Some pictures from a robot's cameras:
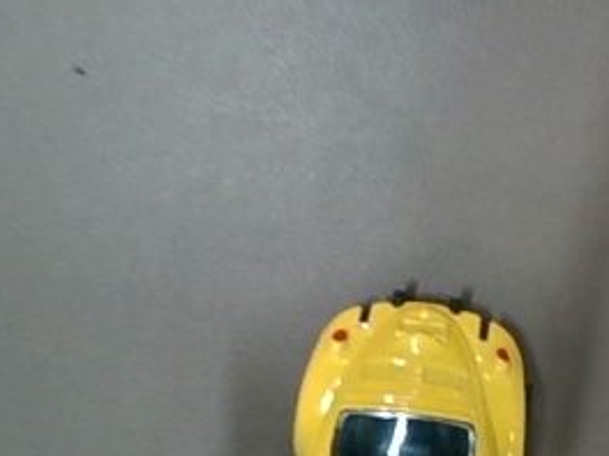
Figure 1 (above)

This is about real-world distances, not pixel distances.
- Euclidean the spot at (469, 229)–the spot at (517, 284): 1.6 cm
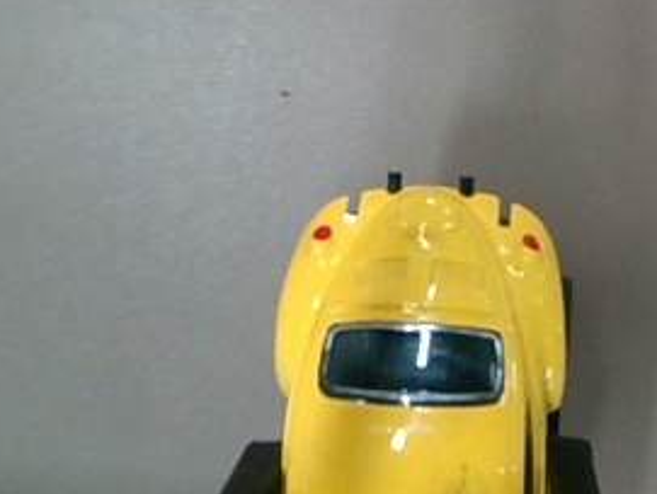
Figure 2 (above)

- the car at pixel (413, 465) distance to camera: 14.1 cm
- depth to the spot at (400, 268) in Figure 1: 19.4 cm
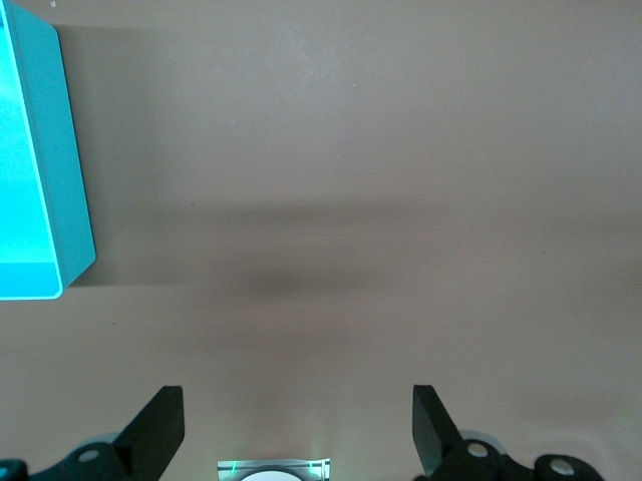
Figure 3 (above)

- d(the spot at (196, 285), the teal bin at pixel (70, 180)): 21.0 cm
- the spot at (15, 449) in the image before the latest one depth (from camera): 29.3 cm
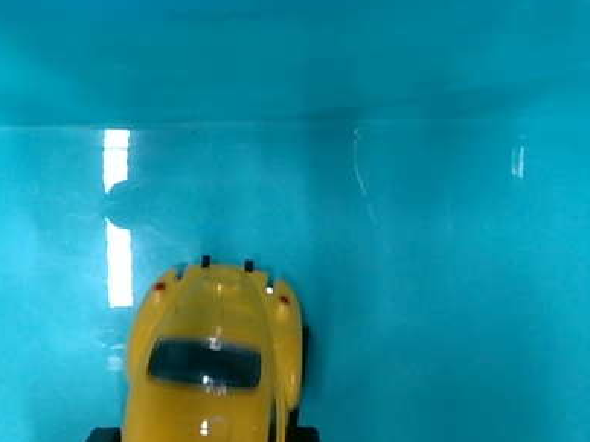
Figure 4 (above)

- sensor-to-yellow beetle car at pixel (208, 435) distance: 13.4 cm
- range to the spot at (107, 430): 15.3 cm
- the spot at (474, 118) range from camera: 17.6 cm
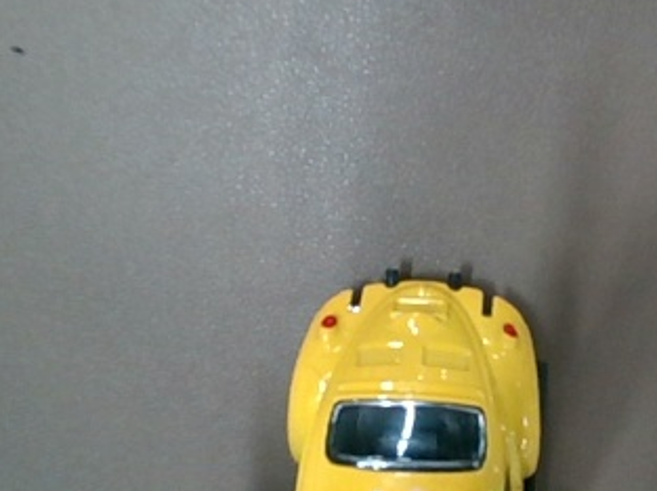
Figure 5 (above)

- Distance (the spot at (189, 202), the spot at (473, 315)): 6.2 cm
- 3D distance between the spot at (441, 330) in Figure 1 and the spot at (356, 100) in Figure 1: 5.3 cm
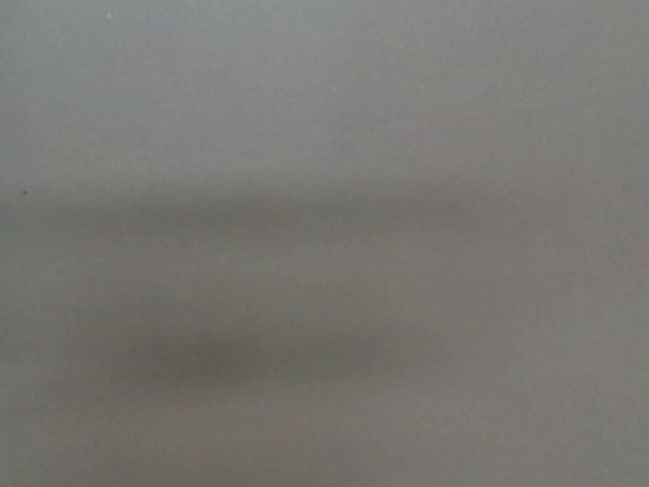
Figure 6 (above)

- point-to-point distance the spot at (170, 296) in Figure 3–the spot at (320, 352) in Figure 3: 24.7 cm
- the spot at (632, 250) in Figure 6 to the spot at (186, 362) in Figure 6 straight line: 32.1 cm
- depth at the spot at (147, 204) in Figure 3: 53.3 cm
